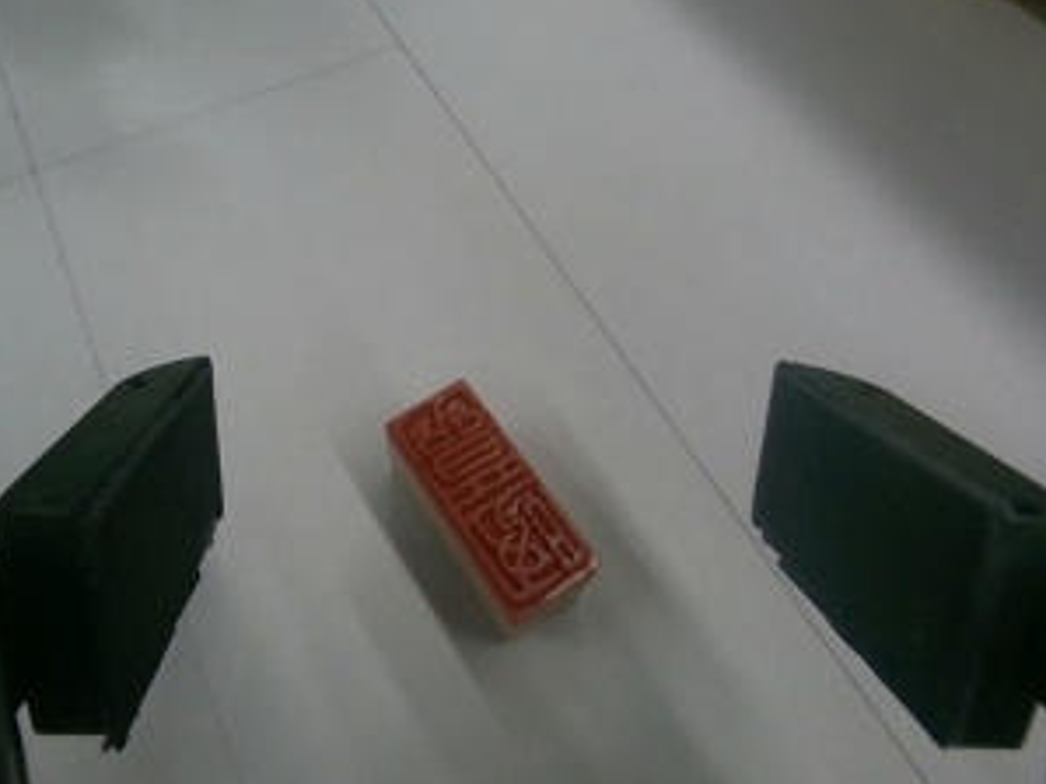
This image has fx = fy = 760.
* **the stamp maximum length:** 3.5 cm
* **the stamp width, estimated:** 1.5 cm
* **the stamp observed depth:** 11.1 cm
